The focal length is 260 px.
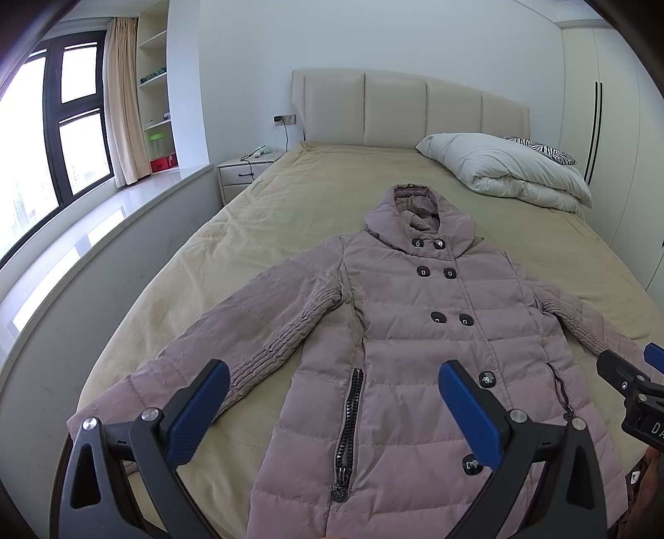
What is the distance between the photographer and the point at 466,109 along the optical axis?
128.2cm

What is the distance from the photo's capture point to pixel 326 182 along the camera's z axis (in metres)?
0.923

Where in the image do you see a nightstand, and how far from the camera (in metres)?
(245, 170), 1.594 metres

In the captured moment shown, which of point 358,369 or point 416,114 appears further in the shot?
point 416,114

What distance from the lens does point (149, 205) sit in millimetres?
1025

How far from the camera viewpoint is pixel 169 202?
1.194 metres

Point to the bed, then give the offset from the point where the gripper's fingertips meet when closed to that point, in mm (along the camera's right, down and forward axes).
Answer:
(290,199), offset (-135, -316, 642)

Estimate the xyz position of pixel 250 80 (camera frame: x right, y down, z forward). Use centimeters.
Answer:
(-63.6, -161.2, 141.3)

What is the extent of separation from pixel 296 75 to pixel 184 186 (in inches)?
43.75

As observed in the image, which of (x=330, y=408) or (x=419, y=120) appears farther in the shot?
(x=419, y=120)

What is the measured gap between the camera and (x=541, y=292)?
386 mm

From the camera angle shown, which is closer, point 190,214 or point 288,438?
point 288,438

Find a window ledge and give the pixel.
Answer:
(83, 240)

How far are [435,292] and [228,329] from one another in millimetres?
330

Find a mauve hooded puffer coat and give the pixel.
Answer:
(415, 314)

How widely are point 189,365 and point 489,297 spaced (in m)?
0.479

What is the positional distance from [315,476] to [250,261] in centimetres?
41.5

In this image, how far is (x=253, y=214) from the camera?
27.00 inches

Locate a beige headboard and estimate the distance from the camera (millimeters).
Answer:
(407, 108), 1363 millimeters

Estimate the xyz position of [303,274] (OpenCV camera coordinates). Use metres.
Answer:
(-0.049, -0.022, 0.428)

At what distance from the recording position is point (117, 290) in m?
0.882

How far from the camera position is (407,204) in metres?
0.641
